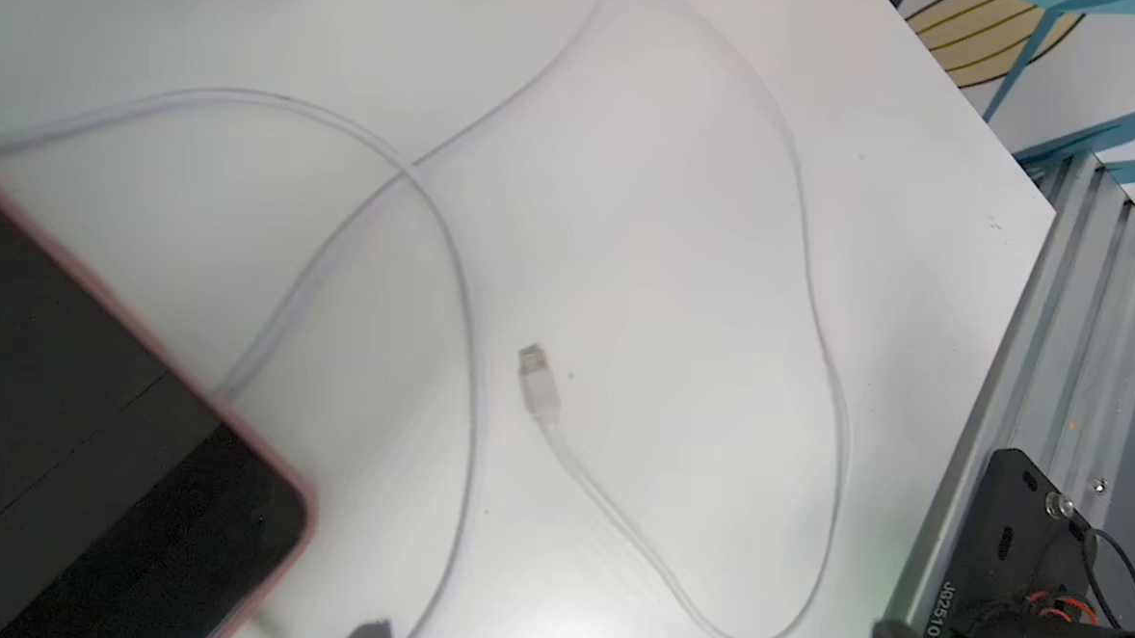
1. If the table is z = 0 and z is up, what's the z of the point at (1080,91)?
About 17 millimetres
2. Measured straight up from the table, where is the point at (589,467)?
About 0 millimetres
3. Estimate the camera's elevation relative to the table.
About 229 millimetres
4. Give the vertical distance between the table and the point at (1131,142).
About 21 millimetres
